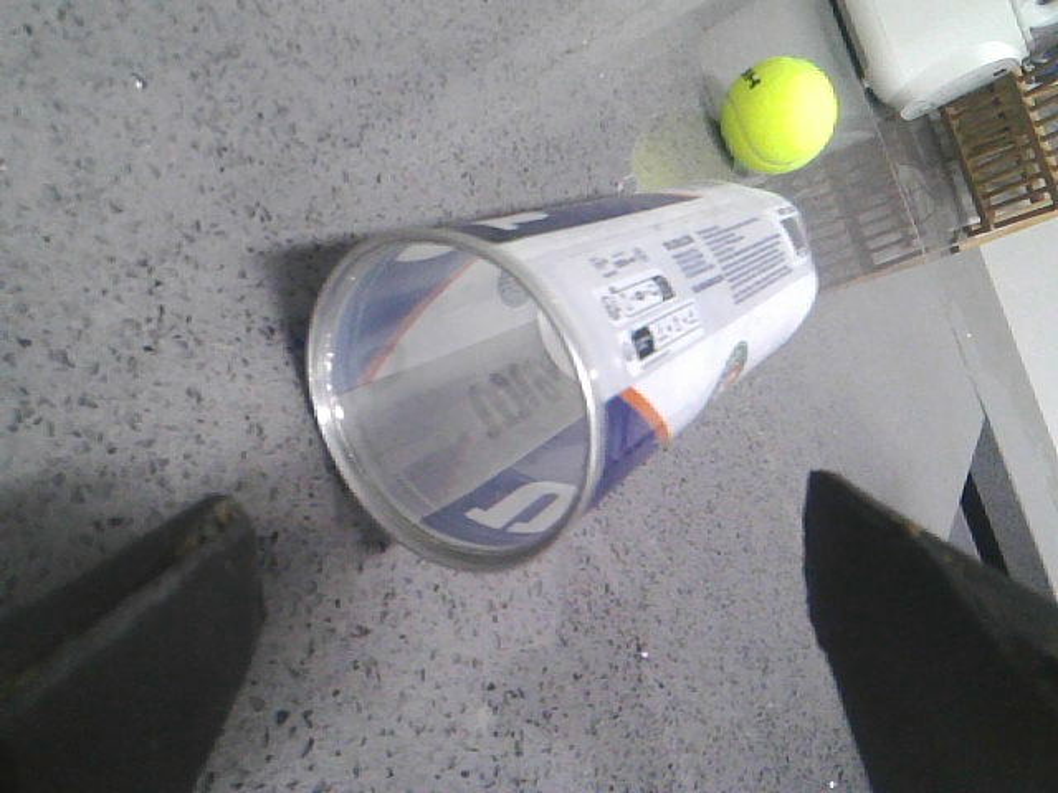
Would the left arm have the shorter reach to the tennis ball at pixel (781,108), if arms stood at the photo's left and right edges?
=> no
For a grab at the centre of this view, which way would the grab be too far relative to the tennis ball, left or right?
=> left
